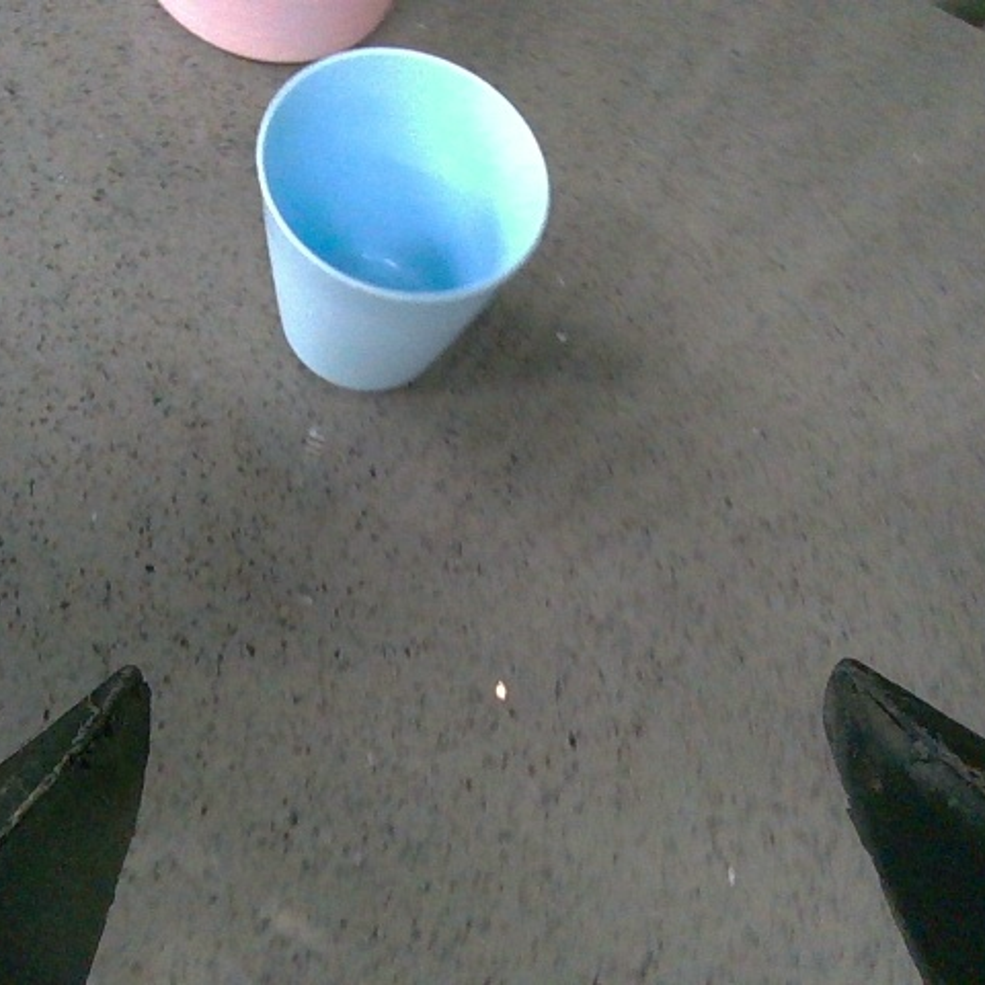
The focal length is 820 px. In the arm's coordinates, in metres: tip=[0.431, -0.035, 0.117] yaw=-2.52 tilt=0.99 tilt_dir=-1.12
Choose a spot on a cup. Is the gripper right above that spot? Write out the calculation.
Cup: pixel (401, 169)
Spot straight below the gripper: (303, 798)
Error right in the image: about 0.007 m
Error up in the image: about 0.176 m
Image right, in the arm's axes = (cos(yaw), sin(yaw)) = (cos(-2.52), sin(-2.52)) = (-0.813, -0.582)
Image up, in the arm's axes = (-sin(yaw), cos(yaw)) = (0.582, -0.813)
Move = error right * image right + error up * image up = 0.007 * (-0.813, -0.582) + 0.176 * (0.582, -0.813) = (0.097, -0.147) m
Target = tip + move = (0.431, -0.035) + (0.097, -0.147) = (0.528, -0.182) m
Length of the move = sqrt(0.097^2 + (-0.147)^2) = 0.176 m
Lined up (within 0.02 m)? 0.176 >= 0.02, so no
